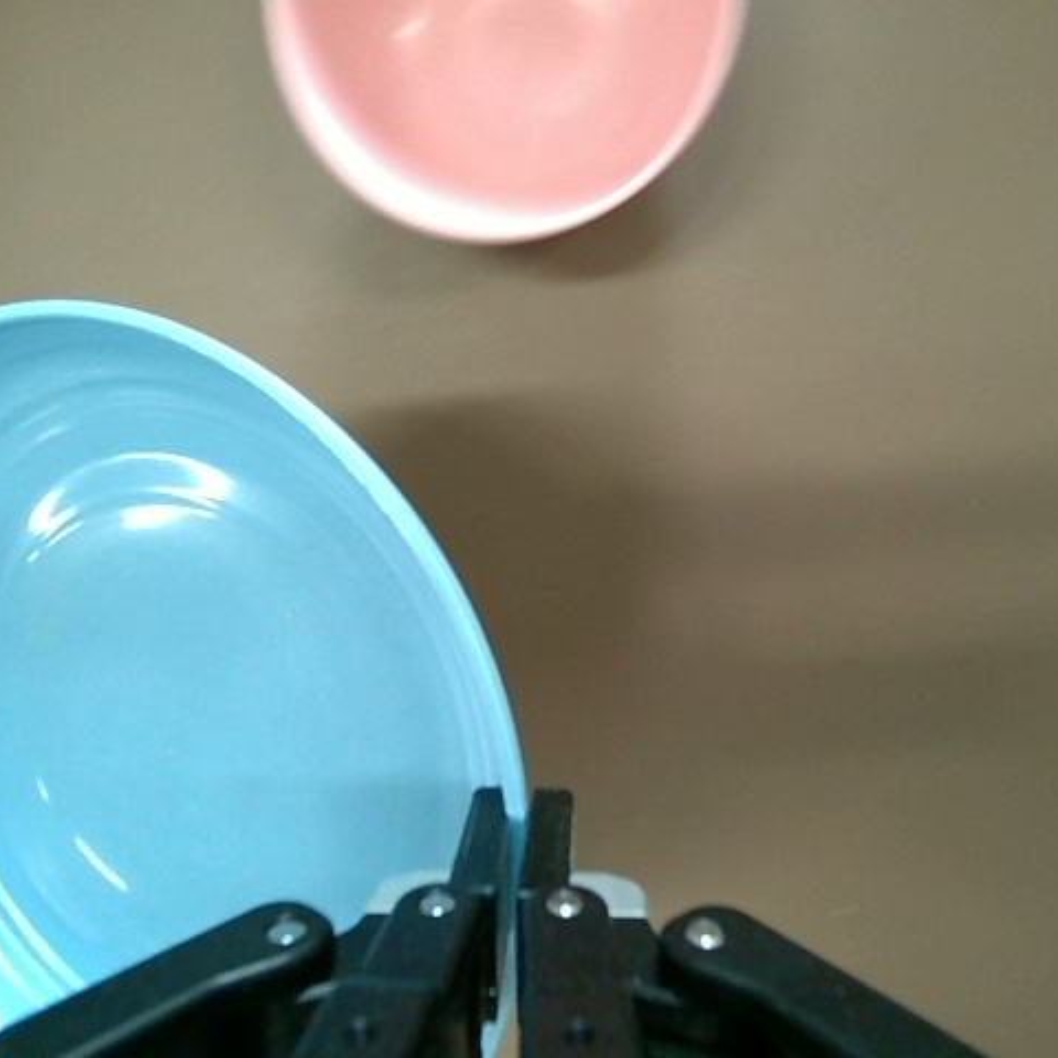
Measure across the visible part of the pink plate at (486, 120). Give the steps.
Real size ≈ 12.2 cm
Edge pixels: (296, 121), (702, 121)
Size in pixels = 702 − 296 = 406 px
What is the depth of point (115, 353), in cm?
17.7
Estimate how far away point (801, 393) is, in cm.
30.4
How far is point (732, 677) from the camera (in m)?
0.323
